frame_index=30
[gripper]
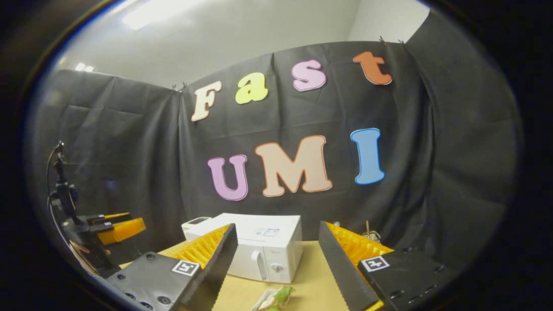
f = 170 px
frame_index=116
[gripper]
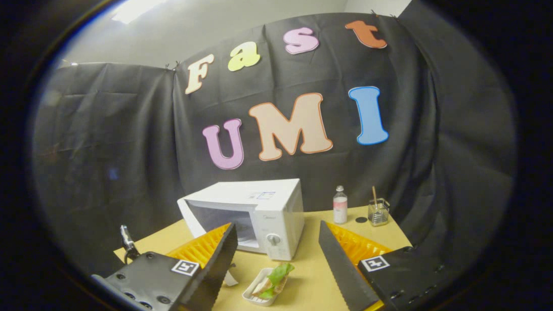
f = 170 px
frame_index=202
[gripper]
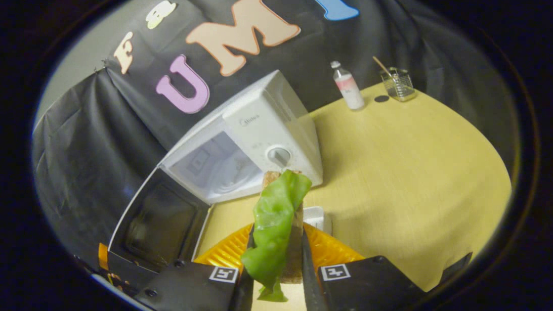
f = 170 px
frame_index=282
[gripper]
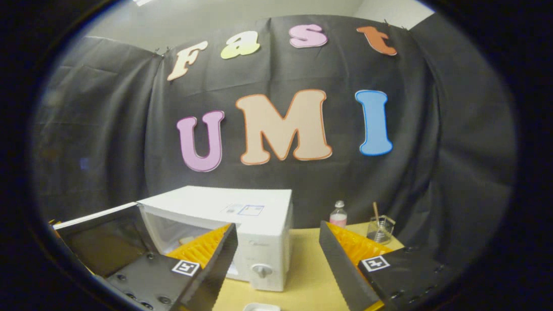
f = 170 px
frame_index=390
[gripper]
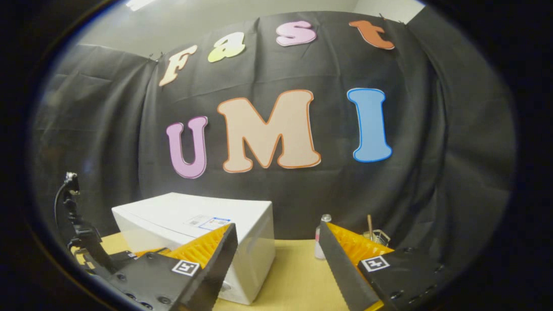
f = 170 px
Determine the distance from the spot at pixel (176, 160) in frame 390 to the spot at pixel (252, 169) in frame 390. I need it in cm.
About 40 centimetres.
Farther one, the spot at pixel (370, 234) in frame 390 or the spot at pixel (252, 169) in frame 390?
Looks like the spot at pixel (252, 169) in frame 390.
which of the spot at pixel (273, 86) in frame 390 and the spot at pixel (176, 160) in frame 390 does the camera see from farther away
That would be the spot at pixel (176, 160) in frame 390.
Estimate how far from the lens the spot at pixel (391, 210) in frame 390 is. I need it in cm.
That's 48 centimetres.
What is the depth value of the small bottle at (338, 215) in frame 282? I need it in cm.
About 46 centimetres from the camera.
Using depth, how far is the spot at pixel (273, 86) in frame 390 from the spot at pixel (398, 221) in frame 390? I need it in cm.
approx 80 centimetres
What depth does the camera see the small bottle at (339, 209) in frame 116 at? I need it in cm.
Its depth is about 58 centimetres.
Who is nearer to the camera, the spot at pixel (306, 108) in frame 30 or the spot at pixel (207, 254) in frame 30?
It's the spot at pixel (207, 254) in frame 30.
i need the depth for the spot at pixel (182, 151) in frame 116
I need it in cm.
Somewhere near 101 centimetres.
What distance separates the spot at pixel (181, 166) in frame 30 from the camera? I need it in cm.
107 centimetres or so.
